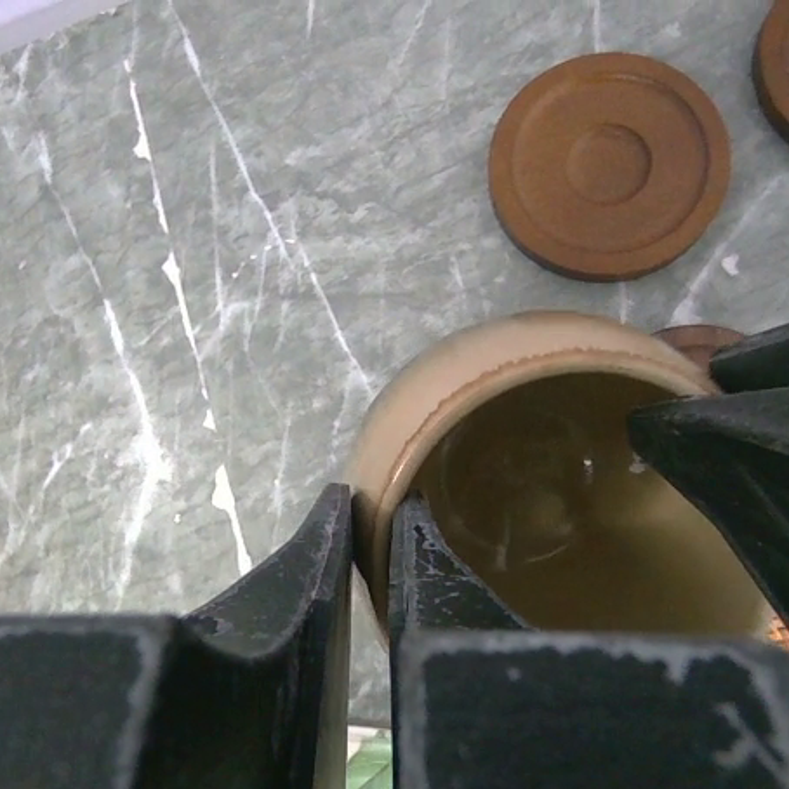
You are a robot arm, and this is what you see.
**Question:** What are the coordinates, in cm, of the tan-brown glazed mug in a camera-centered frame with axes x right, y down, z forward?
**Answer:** (2.7, 0.1, 19.9)

